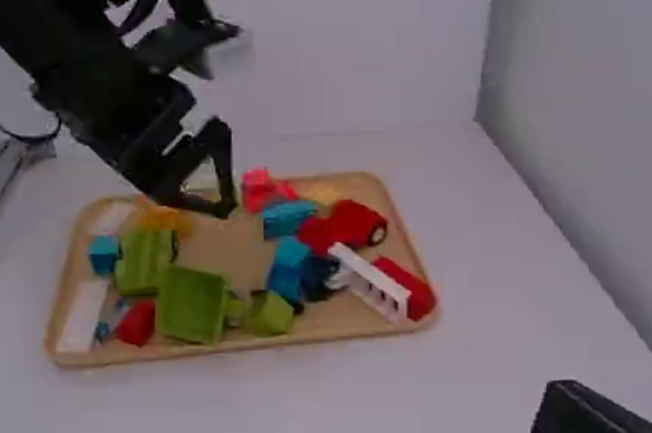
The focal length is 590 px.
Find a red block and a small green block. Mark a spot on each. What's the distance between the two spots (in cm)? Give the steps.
Red block: at (136, 330), depth: about 54.9 cm
Small green block: at (270, 317), depth: about 54.3 cm
Gap in the image plane: about 12.5 cm
Depth gap = 54.9 - 54.3 = 0.6 cm
Distance = sqrt(gap in the image plane^2 + depth gap^2) = sqrt(12.5^2 + 0.6^2) = 12.5 cm
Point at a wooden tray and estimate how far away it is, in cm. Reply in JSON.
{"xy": [229, 247], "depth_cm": 67.0}
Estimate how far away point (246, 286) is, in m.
0.616
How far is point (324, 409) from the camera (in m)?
0.491
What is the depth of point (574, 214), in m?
0.669
